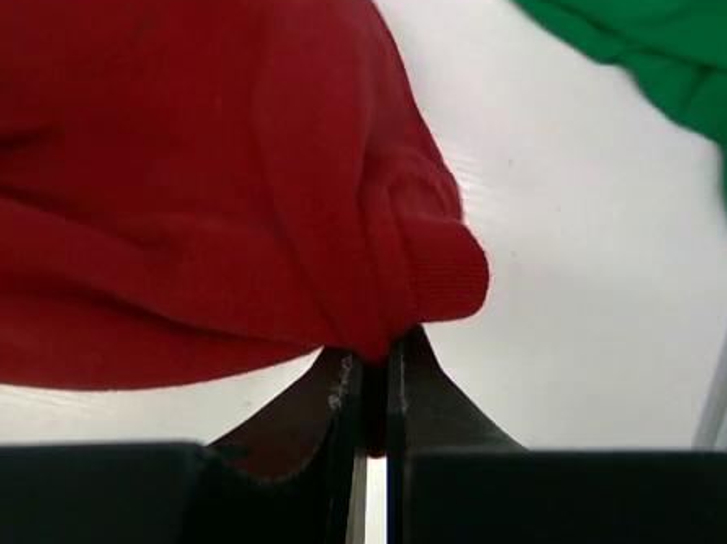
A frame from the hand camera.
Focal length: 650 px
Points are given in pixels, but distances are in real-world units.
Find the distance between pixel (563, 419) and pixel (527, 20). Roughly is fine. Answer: 24 centimeters
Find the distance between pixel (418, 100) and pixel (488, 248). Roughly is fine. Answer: 10 centimeters
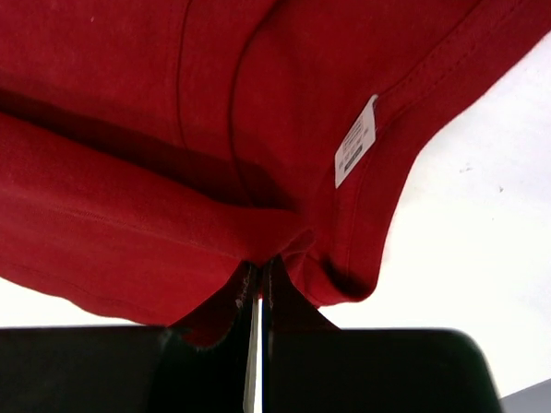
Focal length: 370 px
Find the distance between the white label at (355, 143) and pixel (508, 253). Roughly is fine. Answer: 10 centimeters
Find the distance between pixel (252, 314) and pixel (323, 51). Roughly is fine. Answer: 9 centimeters
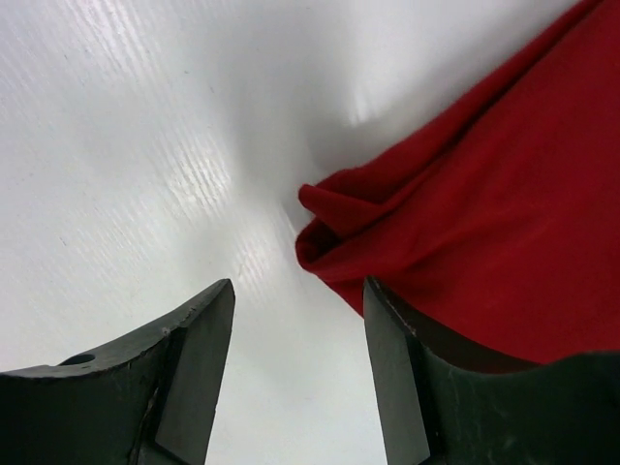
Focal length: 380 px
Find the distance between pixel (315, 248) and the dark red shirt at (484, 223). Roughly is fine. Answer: 8 centimeters
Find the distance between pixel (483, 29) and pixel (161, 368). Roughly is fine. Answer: 17 centimeters
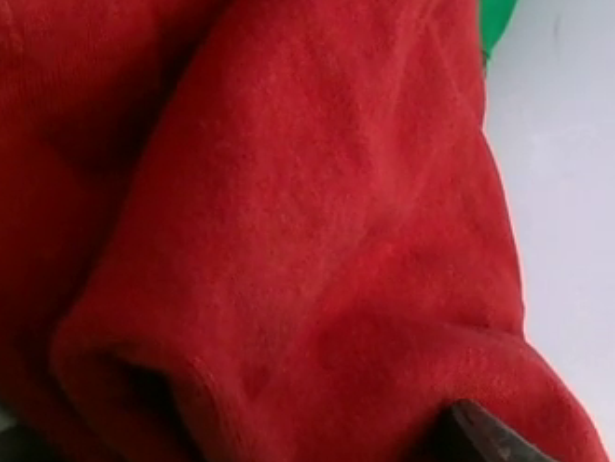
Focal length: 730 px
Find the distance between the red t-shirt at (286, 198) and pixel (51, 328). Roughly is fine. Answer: 4 centimeters
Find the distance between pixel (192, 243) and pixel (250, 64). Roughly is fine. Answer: 3 centimeters
